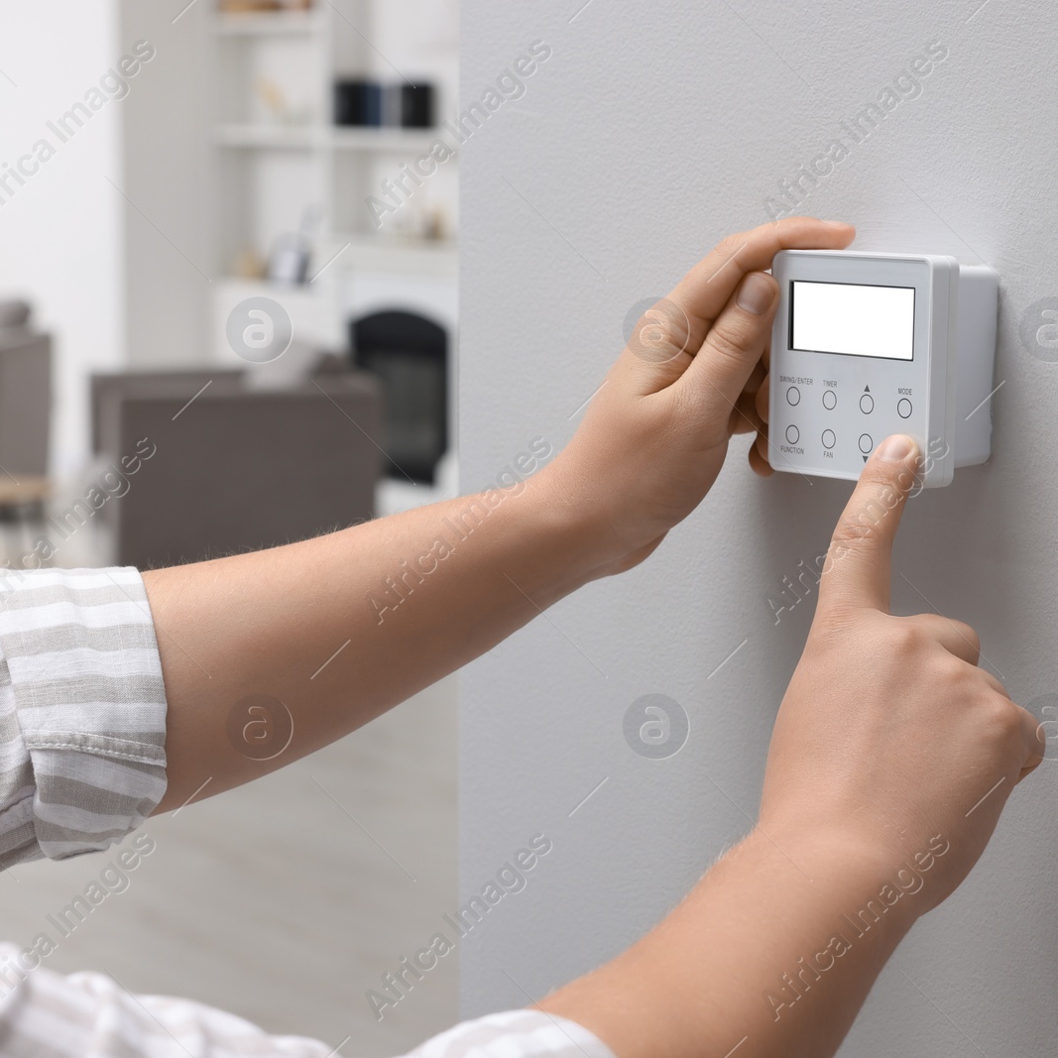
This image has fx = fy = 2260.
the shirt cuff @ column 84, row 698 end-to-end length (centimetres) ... 14.7
